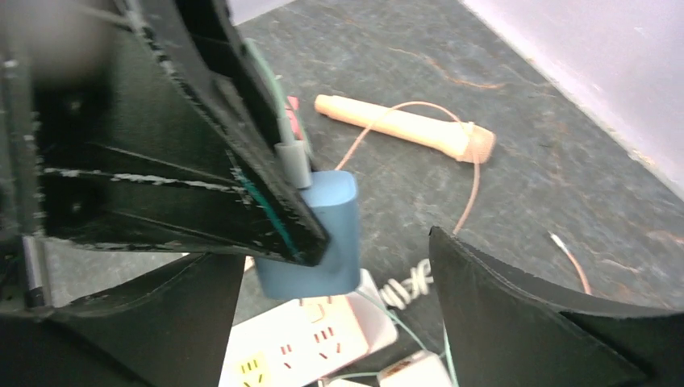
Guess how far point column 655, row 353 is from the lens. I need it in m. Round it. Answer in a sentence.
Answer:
In this image, the depth of point column 655, row 353 is roughly 0.05 m.
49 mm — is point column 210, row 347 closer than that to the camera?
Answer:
No.
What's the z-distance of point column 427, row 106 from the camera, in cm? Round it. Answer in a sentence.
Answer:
Point column 427, row 106 is at a depth of 49 cm.
